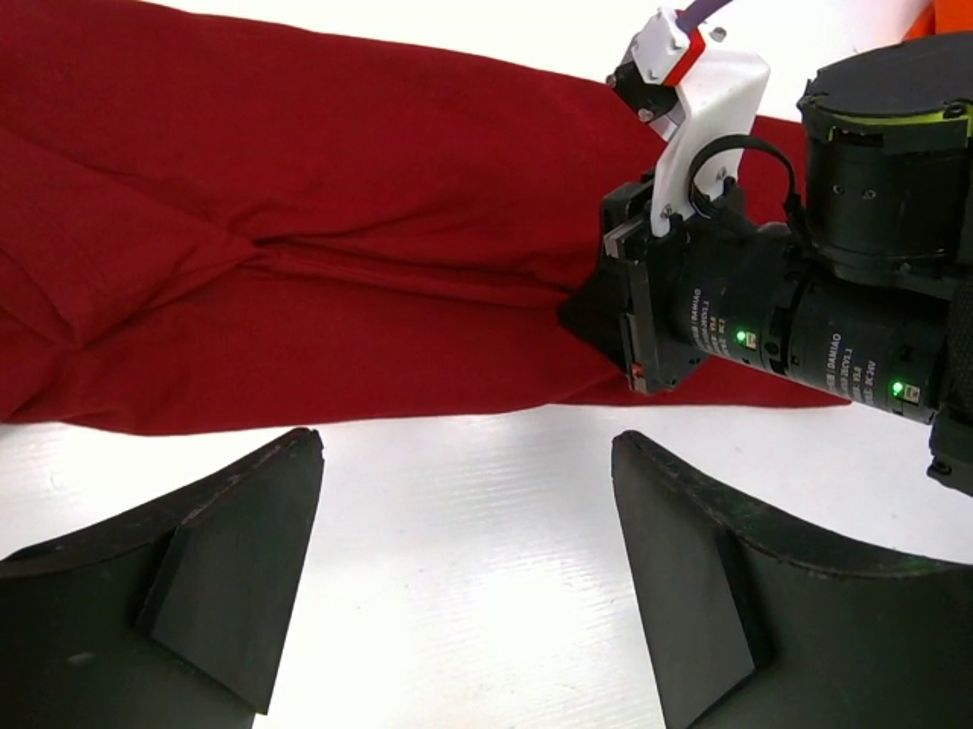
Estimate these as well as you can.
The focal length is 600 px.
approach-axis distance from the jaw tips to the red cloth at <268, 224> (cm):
18.6
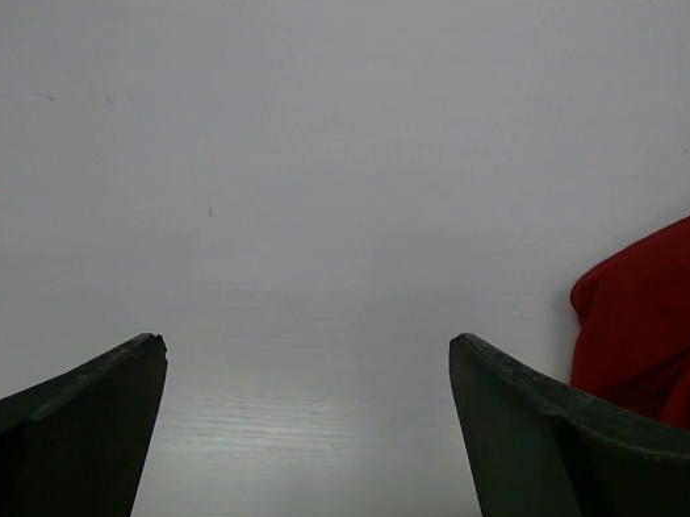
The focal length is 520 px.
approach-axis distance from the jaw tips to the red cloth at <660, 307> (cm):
9.0
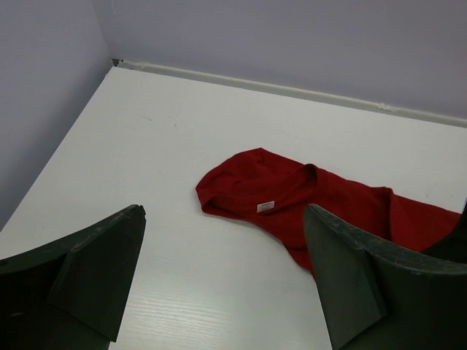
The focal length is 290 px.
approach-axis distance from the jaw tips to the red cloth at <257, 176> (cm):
20.7
